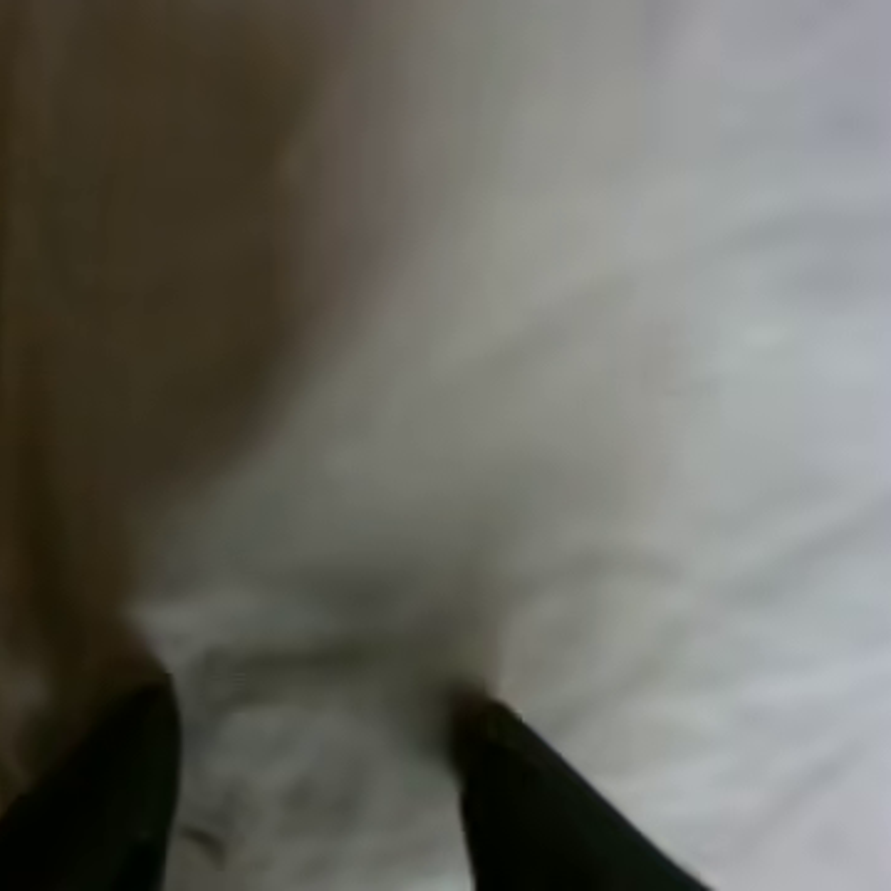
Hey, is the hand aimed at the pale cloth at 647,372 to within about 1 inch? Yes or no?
No
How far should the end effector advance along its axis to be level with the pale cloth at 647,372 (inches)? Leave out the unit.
0.9
